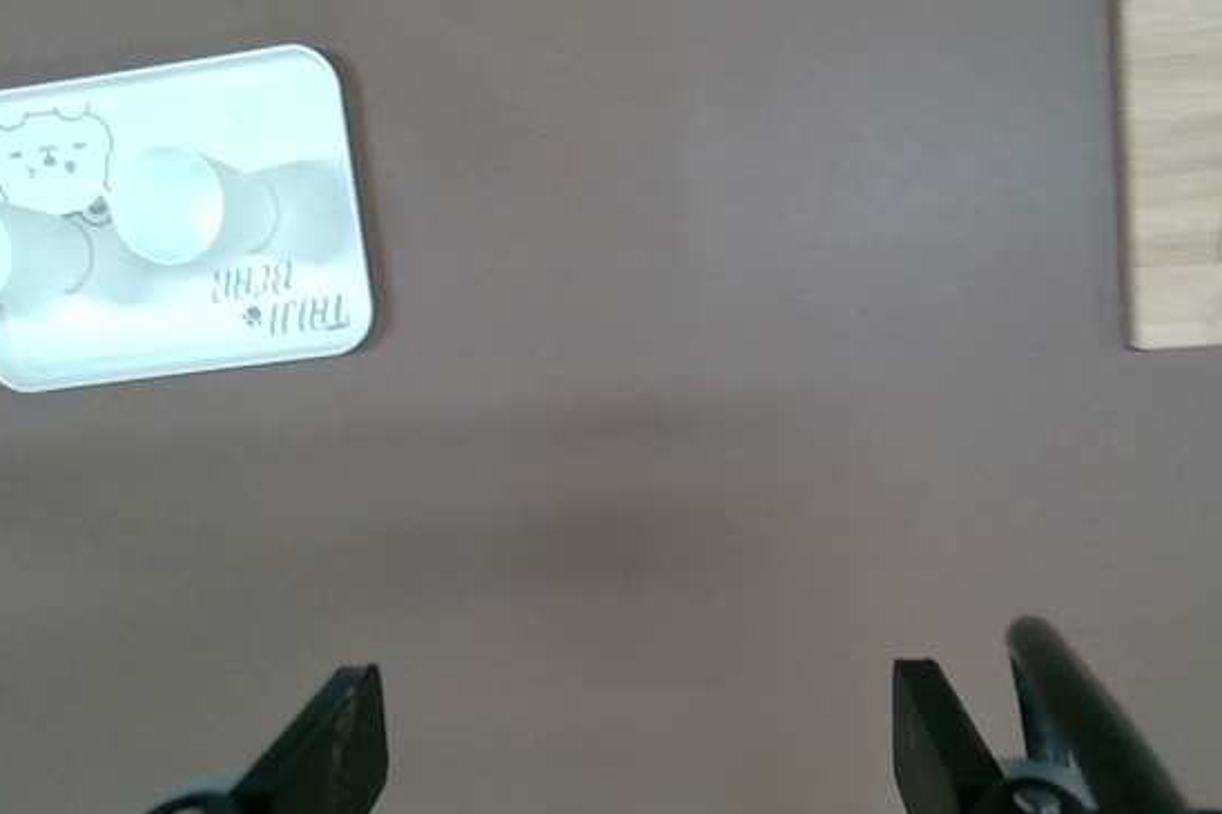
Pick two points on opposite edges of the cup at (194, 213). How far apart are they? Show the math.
Actual span: about 7.2 cm
Edges: (194, 152), (194, 262)
Apparent span = 262 - 152 = 110 px
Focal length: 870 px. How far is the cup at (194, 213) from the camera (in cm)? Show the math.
Distance = focal length * actual span / apparent span = 870 * 7.2 / 110 = 56.9 cm
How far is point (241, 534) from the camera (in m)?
0.65
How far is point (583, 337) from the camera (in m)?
0.61
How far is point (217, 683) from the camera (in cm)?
66.6
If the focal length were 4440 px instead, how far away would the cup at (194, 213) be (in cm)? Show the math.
Distance = focal length * actual span / apparent span = 4440 * 7.2 / 110 = 290.6 cm
